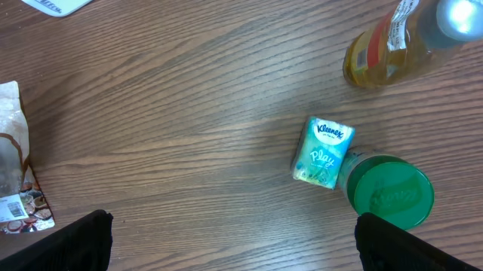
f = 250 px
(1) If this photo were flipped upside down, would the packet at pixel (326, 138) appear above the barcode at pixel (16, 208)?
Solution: no
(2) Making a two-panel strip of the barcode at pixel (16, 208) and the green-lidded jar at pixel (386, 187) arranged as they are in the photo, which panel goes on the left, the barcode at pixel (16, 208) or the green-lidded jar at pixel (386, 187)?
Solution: the barcode
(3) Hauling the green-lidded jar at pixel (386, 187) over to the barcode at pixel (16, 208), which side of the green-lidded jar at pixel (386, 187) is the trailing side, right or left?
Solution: right
